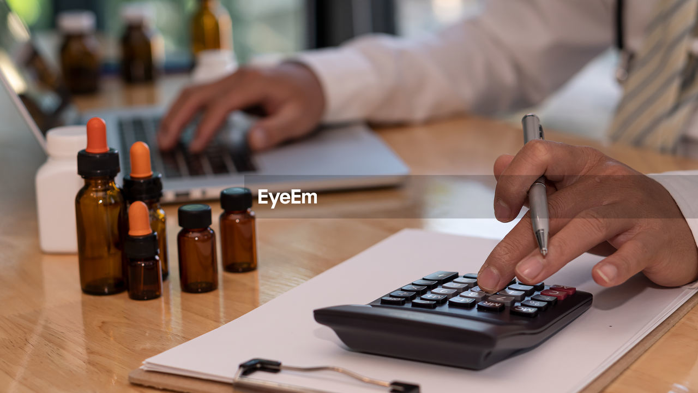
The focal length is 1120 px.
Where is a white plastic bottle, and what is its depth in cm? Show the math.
Position in the image: (59, 189)
Edges: (54, 251), (65, 127)
Size in the image = sqrt((65 - 54)^2 + (251 - 127)^2) = 124 px
Actual size: about 8.2 cm
Depth = focal length * actual size / size in the image = 1120 * 8.2 / 124 = 74.1 cm
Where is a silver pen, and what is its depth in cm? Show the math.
Position in the image: (536, 187)
Edges: (530, 113), (543, 256)
Size in the image = sqrt((543 - 530)^2 + (256 - 113)^2) = 144 px
Actual size: about 8.0 cm
Depth = focal length * actual size / size in the image = 1120 * 8.0 / 144 = 62.2 cm
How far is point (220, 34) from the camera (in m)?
1.469
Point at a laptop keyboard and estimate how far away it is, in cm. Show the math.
Position in the image: (180, 153)
Edges: (121, 138), (254, 170)
Size in the image = sqrt((254 - 121)^2 + (170 - 138)^2) = 137 px
Actual size: about 11.6 cm
Depth = focal length * actual size / size in the image = 1120 * 11.6 / 137 = 94.8 cm
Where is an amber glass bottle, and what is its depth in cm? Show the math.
Position in the image: (99, 215)
Edges: (96, 117), (103, 293)
Size in the image = sqrt((103 - 96)^2 + (293 - 117)^2) = 176 px
Actual size: about 10.7 cm
Depth = focal length * actual size / size in the image = 1120 * 10.7 / 176 = 68.1 cm
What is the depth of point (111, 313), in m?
0.655
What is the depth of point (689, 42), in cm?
98.5
